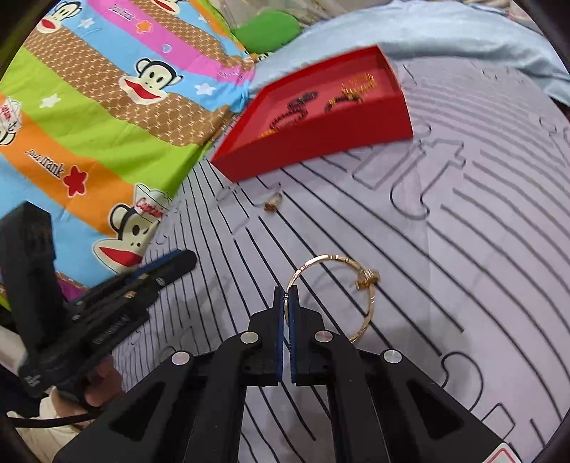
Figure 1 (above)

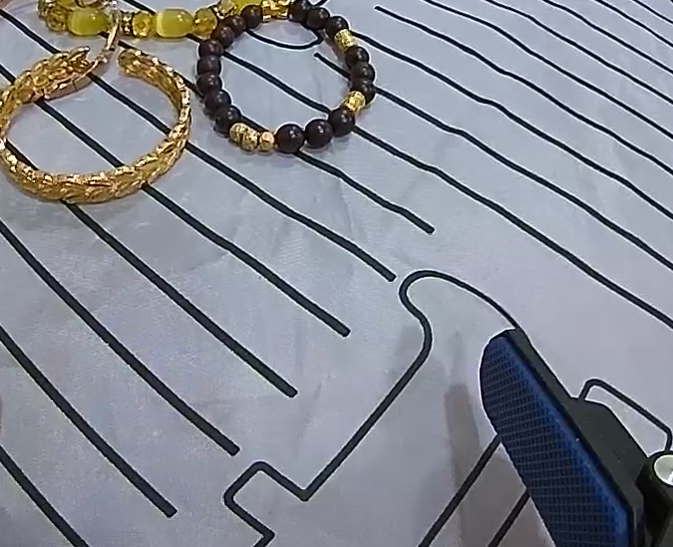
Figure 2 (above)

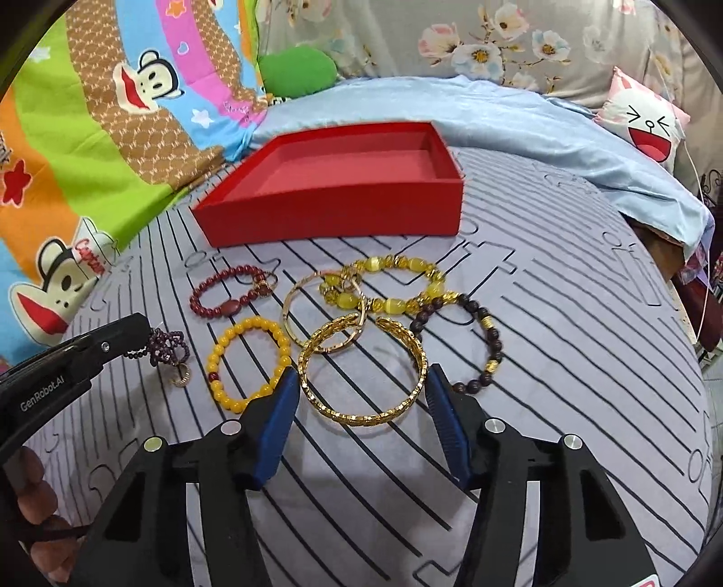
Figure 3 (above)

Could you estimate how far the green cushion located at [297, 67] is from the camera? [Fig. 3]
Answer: Looks like 793 mm.
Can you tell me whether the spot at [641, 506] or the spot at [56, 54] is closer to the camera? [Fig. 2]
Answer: The spot at [641, 506] is closest.
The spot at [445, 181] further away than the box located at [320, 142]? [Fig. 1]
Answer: No
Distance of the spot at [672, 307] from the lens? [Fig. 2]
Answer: That's 153 mm.
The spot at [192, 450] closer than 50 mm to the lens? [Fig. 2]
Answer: No
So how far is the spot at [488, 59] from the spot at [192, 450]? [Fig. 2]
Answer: They're about 157 mm apart.
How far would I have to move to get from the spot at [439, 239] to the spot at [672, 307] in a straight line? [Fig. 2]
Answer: They're about 70 mm apart.
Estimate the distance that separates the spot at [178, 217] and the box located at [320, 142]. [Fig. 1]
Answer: Looks like 280 mm.
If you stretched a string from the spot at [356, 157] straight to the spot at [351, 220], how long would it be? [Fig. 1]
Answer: I'd say 73 mm.
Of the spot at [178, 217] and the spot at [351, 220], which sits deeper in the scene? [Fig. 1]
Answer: The spot at [178, 217], by depth.
